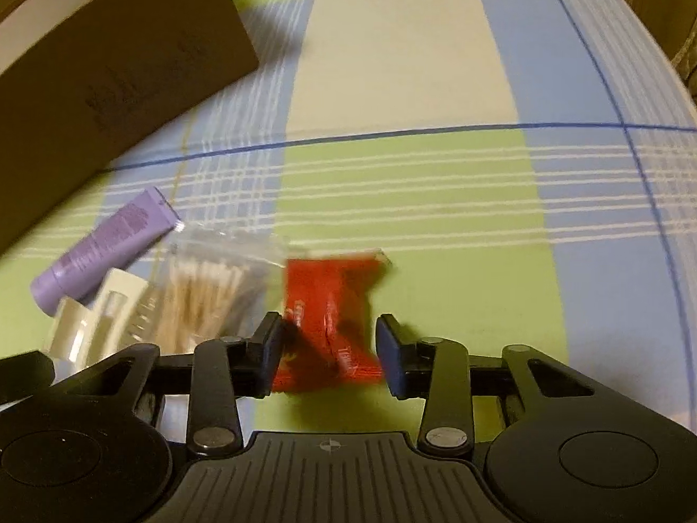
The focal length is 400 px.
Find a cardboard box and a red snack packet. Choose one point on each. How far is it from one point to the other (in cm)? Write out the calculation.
Cardboard box: at (125, 36), depth ≈ 20.6 cm
Red snack packet: at (325, 352), depth ≈ 14.0 cm
Difference across the image ≈ 20.9 cm
Depth difference = 20.6 - 14.0 = 6.6 cm
Straight-line distance = √(difference across the image² + depth difference²) = √(20.9² + 6.6²) = 21.9 cm
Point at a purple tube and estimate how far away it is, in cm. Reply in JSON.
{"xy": [146, 218], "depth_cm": 23.5}
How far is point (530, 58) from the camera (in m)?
0.237
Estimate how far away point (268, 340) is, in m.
0.112
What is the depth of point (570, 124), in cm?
20.8
